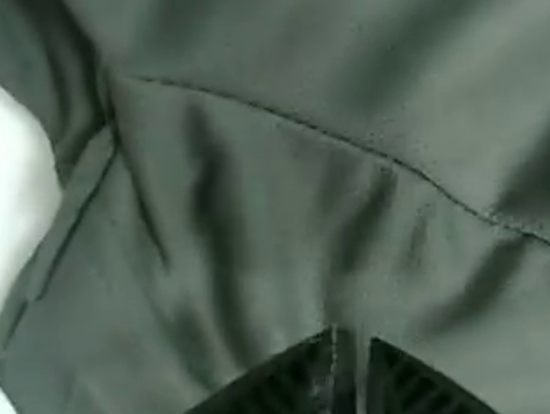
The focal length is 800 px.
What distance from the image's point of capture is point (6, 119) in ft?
0.51

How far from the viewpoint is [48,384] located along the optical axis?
0.16 metres

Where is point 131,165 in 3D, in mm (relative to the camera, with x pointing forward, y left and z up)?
(151, 26, 7)

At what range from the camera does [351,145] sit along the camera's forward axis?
0.15m

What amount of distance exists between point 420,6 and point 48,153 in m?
0.07

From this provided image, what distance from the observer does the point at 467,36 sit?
0.14 metres

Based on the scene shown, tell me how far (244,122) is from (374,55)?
0.03 meters

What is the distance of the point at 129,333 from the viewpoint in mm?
158

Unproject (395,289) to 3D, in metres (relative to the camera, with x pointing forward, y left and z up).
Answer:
(0.151, -0.023, -0.016)

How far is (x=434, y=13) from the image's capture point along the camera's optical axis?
14.3cm

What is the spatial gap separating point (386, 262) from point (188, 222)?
1.49 inches

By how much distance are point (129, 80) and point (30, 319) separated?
5.0 centimetres

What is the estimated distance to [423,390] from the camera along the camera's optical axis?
0.374 feet

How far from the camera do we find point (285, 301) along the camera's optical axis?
154 millimetres

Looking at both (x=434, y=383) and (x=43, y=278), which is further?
(x=43, y=278)

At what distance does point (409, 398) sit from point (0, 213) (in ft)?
0.28

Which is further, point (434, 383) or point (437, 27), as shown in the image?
point (437, 27)

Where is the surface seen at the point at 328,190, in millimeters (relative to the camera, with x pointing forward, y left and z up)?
(150, -10, 3)

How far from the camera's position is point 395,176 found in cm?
14.8

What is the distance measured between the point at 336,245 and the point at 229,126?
29 millimetres
